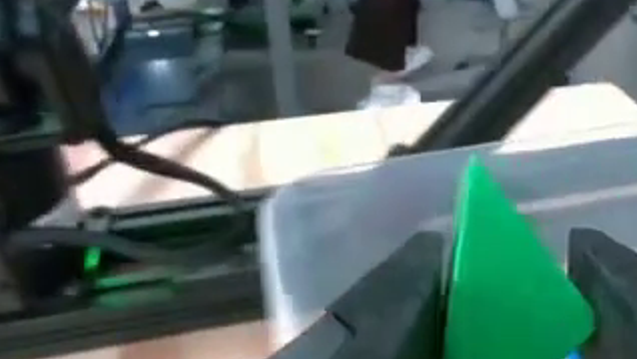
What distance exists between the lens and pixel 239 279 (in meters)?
0.28

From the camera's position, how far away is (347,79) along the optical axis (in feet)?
7.12

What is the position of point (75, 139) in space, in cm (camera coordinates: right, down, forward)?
(-8.4, -1.5, 24.8)

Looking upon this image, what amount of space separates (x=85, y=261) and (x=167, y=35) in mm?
2353

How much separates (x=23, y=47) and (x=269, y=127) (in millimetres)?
237

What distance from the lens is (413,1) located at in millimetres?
1868

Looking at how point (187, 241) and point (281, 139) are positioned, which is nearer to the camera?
point (187, 241)

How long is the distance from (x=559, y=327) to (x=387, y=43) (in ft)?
6.24

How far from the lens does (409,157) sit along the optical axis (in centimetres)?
24.8

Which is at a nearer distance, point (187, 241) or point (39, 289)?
point (39, 289)

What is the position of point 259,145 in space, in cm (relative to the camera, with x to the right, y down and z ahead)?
(-3.5, -2.2, 43.0)

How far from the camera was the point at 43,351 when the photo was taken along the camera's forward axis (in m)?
0.28

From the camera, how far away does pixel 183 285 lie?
0.930 ft

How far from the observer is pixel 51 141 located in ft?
0.80

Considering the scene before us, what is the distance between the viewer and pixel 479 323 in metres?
0.09

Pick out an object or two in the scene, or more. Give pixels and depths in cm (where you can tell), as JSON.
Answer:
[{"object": "green block", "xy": [495, 291], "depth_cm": 8.5}, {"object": "clear tray", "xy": [377, 215]}]

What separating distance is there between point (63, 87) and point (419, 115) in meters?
0.26

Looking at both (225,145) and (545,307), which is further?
(225,145)
